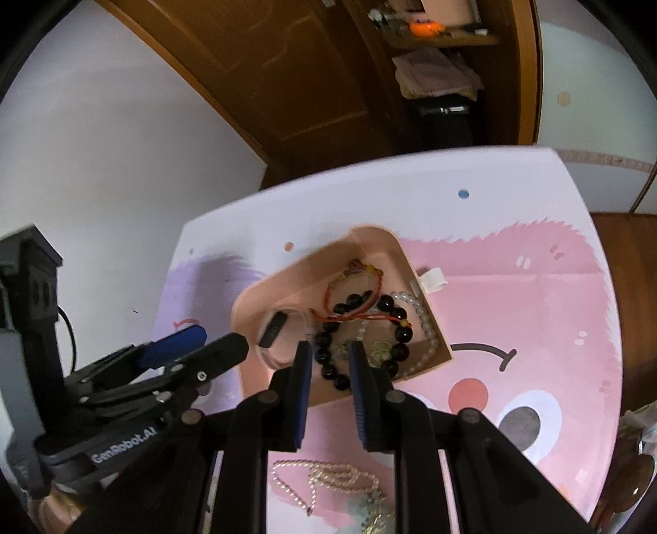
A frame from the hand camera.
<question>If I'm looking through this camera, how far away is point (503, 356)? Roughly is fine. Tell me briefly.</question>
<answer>Seen from the camera, point (503, 356) lies at a depth of 6 in.</answer>
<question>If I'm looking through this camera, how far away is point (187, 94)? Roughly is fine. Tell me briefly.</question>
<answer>Seen from the camera, point (187, 94) lies at a depth of 33 in.</answer>
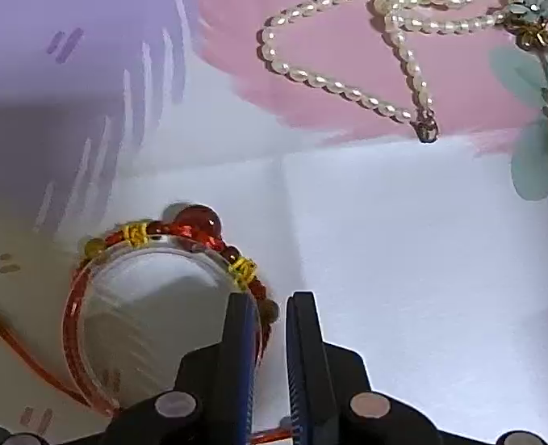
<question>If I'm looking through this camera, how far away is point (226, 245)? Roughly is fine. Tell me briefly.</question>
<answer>Seen from the camera, point (226, 245) lies at a depth of 6 in.</answer>
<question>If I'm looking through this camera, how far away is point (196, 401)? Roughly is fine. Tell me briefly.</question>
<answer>Seen from the camera, point (196, 401) lies at a depth of 3 in.</answer>
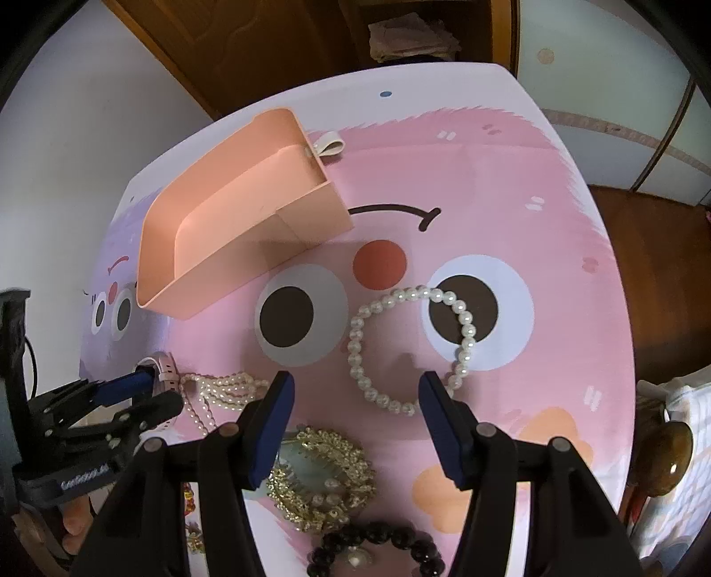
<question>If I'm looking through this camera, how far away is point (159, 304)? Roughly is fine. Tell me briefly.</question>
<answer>Seen from the camera, point (159, 304) lies at a depth of 6 in.</answer>
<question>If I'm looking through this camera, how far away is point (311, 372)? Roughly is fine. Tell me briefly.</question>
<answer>Seen from the camera, point (311, 372) lies at a depth of 6 in.</answer>
